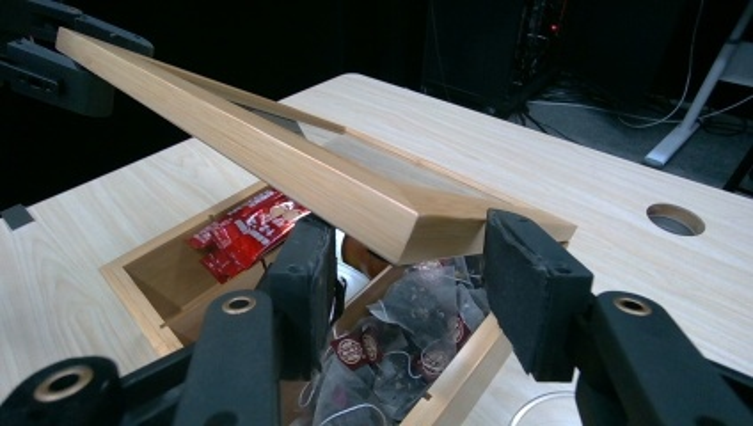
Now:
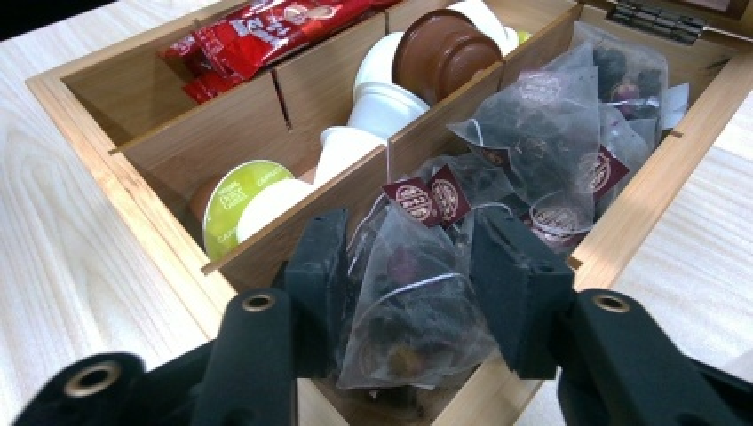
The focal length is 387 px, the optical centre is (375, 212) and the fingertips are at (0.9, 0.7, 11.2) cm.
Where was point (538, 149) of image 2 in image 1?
[424, 316]
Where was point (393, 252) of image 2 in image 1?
[334, 389]
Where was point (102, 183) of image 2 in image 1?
[157, 350]
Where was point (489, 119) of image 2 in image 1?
[394, 298]
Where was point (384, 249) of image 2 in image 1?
[329, 386]
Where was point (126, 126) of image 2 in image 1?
[159, 289]
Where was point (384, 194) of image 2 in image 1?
[331, 347]
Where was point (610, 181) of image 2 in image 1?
[462, 338]
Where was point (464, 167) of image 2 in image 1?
[380, 327]
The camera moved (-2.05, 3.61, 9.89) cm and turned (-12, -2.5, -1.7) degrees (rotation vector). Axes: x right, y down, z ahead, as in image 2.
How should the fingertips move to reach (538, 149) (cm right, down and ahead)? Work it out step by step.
In image 1: (424, 316)
Lens distortion: small
Without the rotation = (424, 316) rotated by (12, 2.5, 1.7) degrees = (438, 235)
Shift in x = 438 − 538 = -100 px
Pixels from centre = 438 − 375 = 63 px
Depth = (focal length × move right − pixels from centre × move ahead) ÷ shift = (387 × (-2.05) − 63 × 9.89) ÷ (-100) = (-793.35 − 623.07) ÷ (-100) = -1416.42 ÷ (-100) = 14.2 cm
Right of the camera = (x − centre x) × depth ÷ focal length = (538 − 375) × 14.2 ÷ 387 = 6.0 cm
Down from the camera = (y − centre y) × depth ÷ focal length = (149 − 212) × 14.2 ÷ 387 = -2.3 cm
From the fingertips = (right, down, depth) − fingertips = (6.0, -2.3, 14.2) − (0.9, 0.7, 11.2) = (5.1, -3.0, 3.0) cm
Between the fingers? no
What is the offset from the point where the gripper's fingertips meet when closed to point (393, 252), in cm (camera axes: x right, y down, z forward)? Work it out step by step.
In image 1: (334, 389)
Lens distortion: small
Without the rotation = (334, 389) rotated by (12, 2.5, 1.7) degrees = (350, 297)
Shift in y = 297 − 252 = 45 px
Pixels from centre = 297 − 212 = 85 px
Depth = (focal length × move down − pixels from centre × move ahead) ÷ shift = (387 × 3.61 − 85 × 9.89) ÷ 45 = (1397.07 − 840.65) ÷ 45 = 556.42 ÷ 45 = 12.4 cm
Right of the camera = (x − centre x) × depth ÷ focal length = (393 − 375) × 12.4 ÷ 387 = 0.6 cm
Down from the camera = (y − centre y) × depth ÷ focal length = (252 − 212) × 12.4 ÷ 387 = 1.3 cm
From the fingertips = (right, down, depth) − fingertips = (0.6, 1.3, 12.4) − (0.9, 0.7, 11.2) = (-0.3, 0.6, 1.2) cm
Between the fingers? maybe
